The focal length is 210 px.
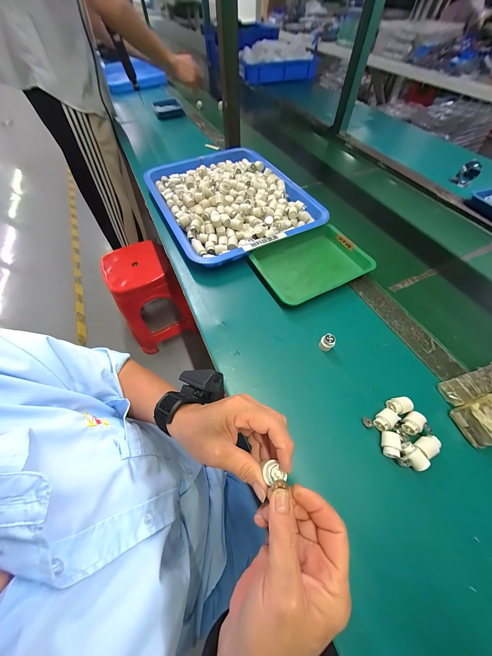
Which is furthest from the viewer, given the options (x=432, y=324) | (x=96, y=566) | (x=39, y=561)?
(x=432, y=324)

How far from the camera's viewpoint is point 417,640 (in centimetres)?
20.3

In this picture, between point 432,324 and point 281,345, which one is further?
point 432,324

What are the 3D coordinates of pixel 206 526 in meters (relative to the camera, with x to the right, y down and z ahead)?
(-0.067, 0.335, 0.353)

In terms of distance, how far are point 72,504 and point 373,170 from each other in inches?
38.92

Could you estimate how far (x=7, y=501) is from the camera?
4.67 inches

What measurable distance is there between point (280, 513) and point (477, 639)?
0.784 feet

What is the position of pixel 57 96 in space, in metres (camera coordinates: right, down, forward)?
(-0.670, -0.824, 0.748)

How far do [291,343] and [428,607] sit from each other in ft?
1.030

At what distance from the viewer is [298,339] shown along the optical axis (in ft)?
1.178

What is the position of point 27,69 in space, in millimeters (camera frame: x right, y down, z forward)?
(-729, -863, 702)

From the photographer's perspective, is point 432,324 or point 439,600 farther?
point 432,324

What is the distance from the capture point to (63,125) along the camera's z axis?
2.651 ft

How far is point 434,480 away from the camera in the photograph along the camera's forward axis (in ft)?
0.857

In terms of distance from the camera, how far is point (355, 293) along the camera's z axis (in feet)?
1.355

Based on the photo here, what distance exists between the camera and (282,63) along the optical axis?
1099 mm

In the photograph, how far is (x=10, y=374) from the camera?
0.169 metres

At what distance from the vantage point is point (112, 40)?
74.3 cm

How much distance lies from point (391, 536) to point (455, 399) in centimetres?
19.9

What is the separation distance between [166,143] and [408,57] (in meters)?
2.112

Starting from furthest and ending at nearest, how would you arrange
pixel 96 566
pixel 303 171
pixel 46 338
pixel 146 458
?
pixel 303 171 → pixel 146 458 → pixel 46 338 → pixel 96 566

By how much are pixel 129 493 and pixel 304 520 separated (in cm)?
16.8
